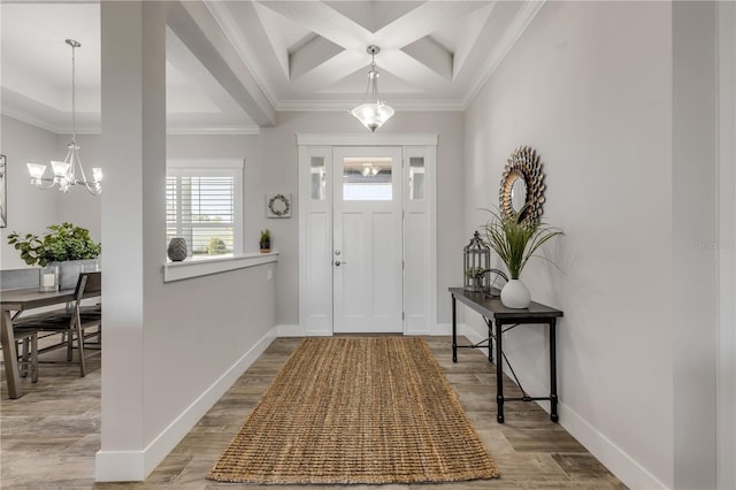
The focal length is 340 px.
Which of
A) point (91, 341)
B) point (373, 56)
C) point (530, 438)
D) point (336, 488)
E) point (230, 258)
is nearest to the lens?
point (336, 488)

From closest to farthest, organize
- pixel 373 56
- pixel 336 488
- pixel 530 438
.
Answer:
pixel 336 488 < pixel 530 438 < pixel 373 56

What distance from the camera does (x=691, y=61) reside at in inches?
54.1

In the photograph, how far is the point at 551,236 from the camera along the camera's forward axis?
2.14 m

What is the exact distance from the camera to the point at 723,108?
1.37 m

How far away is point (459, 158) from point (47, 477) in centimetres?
435

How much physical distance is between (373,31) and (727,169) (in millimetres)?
2461

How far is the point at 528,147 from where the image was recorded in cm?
252

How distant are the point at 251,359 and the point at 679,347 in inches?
122

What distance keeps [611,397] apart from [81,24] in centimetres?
462

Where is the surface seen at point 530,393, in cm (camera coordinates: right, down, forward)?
(118, 108, 247)

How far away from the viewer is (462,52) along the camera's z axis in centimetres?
327

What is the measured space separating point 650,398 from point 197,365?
2.44m

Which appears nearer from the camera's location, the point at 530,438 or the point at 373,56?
the point at 530,438

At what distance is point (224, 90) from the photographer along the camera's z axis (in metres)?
3.21

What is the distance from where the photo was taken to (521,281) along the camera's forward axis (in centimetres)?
245

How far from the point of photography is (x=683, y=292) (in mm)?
1368

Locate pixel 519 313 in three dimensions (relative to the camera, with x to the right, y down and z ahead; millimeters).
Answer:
(919, 416, 2070)

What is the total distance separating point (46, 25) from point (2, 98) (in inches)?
64.8

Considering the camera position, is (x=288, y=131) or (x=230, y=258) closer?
(x=230, y=258)

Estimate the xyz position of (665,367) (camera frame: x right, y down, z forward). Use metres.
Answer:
(1.22, 0.50, 1.40)

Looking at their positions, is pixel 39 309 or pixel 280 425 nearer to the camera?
pixel 280 425

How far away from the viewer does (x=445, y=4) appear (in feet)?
7.95
